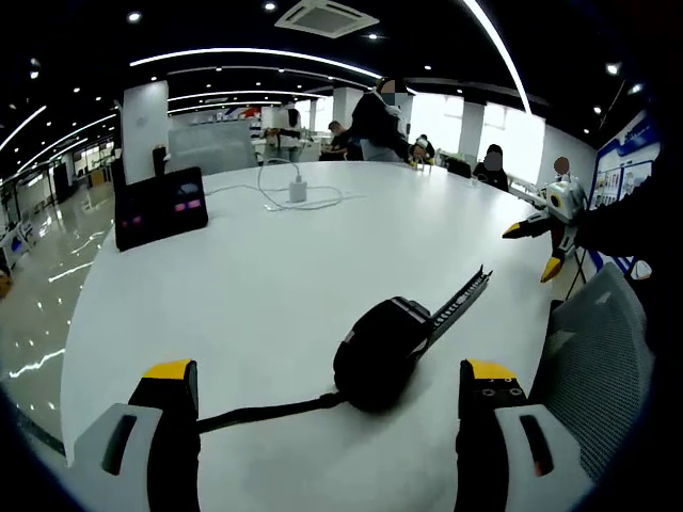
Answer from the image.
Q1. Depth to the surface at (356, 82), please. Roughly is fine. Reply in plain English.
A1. The camera sees the surface at (356, 82) at a depth of 4.6m.

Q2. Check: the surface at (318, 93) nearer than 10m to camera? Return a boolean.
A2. True

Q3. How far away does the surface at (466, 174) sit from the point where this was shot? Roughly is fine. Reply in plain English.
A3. The surface at (466, 174) lies at roughly 1.6m from the camera.

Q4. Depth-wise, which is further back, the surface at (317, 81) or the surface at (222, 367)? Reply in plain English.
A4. Of the surface at (317, 81) and the surface at (222, 367), the one sitting further away is the surface at (317, 81).

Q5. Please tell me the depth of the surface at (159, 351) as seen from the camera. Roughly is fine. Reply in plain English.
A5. The surface at (159, 351) is at a depth of 0.2m.

